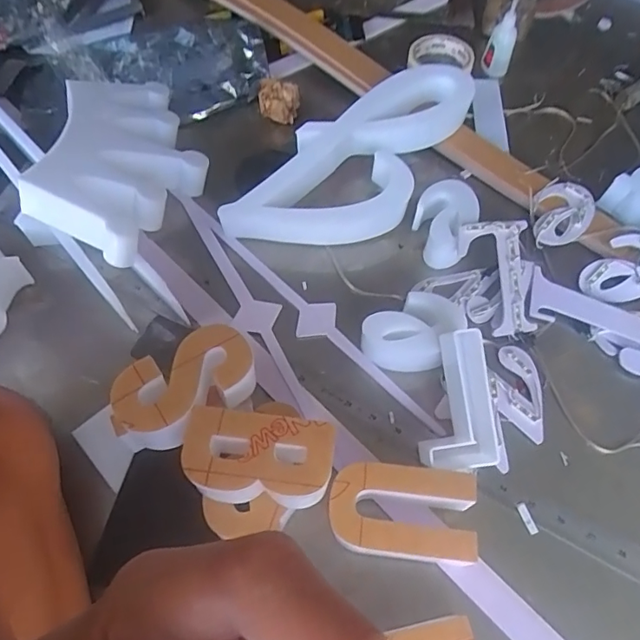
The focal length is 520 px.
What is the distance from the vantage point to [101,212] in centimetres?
49.1

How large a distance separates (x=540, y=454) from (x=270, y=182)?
38.1 centimetres

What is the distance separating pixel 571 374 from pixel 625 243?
0.529 feet

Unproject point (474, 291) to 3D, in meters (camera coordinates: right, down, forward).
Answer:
(0.162, -0.029, 0.541)

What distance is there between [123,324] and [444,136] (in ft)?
1.422

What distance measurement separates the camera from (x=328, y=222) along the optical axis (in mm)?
567

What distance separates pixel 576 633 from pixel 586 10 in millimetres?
868

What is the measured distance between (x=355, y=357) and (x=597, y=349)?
0.239 meters

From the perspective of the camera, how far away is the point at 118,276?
0.551 meters

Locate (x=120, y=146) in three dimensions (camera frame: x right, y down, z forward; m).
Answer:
(-0.217, -0.187, 0.560)

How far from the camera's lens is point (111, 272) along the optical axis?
545 millimetres

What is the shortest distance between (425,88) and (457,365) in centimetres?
36.1

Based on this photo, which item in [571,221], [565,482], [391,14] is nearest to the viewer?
[565,482]

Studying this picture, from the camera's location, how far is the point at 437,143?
633 millimetres

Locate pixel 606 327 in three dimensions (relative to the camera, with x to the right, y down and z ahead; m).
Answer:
(0.288, 0.007, 0.520)

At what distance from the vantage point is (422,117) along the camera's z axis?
598mm

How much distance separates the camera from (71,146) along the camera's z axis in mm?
526

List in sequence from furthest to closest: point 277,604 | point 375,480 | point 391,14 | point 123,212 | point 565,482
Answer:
point 391,14, point 123,212, point 565,482, point 375,480, point 277,604

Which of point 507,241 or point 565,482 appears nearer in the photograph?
point 565,482

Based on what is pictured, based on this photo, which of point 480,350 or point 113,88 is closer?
point 480,350

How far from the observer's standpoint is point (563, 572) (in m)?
0.418

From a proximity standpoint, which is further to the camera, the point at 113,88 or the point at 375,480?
the point at 113,88

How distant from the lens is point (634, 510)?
0.438 meters
